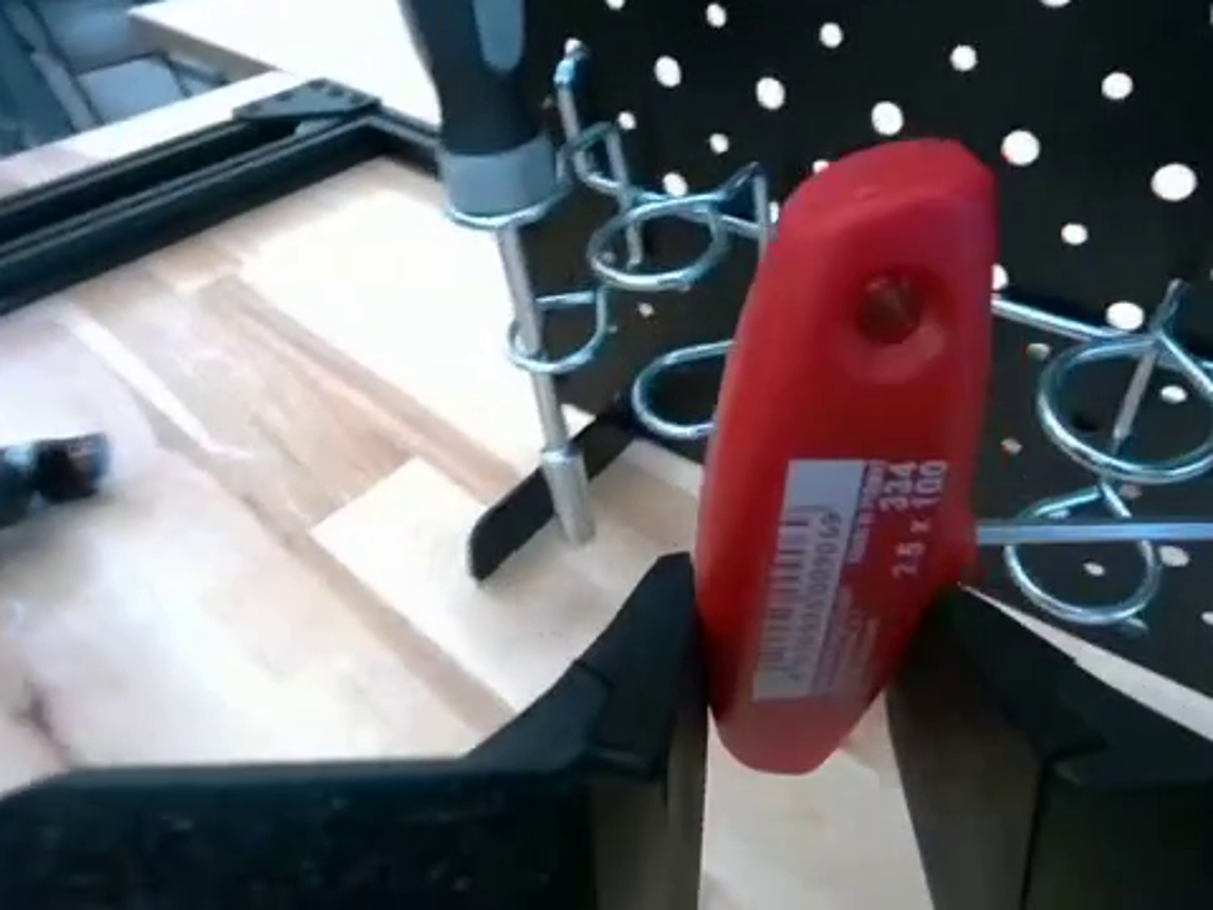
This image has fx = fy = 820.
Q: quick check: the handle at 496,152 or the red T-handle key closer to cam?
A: the red T-handle key
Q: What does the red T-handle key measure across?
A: 2.4 centimetres
